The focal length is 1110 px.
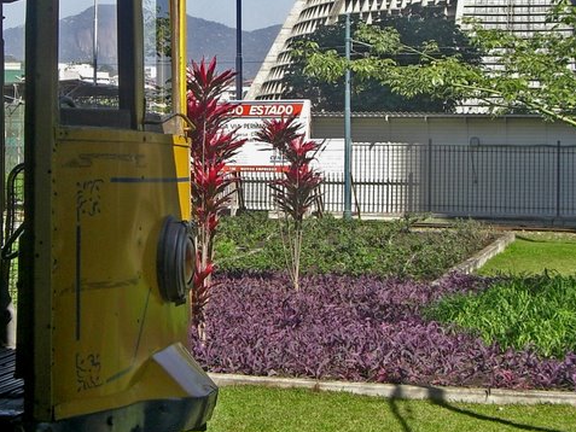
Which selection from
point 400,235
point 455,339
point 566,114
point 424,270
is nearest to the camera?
point 455,339

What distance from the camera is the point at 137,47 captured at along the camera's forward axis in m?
5.08

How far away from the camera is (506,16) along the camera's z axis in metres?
63.6

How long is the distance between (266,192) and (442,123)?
32.2 ft

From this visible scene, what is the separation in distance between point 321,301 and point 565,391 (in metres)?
4.44

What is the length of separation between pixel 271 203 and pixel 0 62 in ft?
79.7

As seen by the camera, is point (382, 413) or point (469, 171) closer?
point (382, 413)

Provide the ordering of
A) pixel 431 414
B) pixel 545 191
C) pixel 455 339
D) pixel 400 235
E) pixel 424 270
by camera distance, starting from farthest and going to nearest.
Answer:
pixel 545 191 > pixel 400 235 > pixel 424 270 > pixel 455 339 > pixel 431 414

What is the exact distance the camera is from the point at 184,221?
5.43 metres

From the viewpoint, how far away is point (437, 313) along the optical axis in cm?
1232

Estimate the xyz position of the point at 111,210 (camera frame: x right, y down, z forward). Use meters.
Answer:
(-0.76, -0.02, 4.73)

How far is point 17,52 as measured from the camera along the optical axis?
5.46m

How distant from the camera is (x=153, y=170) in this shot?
5.19m

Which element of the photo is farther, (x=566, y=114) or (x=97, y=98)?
(x=566, y=114)

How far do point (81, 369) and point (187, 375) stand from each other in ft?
2.58

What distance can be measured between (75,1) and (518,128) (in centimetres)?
3497

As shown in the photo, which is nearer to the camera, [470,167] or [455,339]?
[455,339]

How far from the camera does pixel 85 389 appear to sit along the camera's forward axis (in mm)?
4587

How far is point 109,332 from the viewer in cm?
473

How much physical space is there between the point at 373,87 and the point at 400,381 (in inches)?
1296

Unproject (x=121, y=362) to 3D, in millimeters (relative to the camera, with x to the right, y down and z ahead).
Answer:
(-724, 635, 4845)

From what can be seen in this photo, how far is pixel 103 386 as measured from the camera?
4.70m

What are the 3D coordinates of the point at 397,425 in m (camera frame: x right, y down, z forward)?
(0.86, 1.64, 8.87)
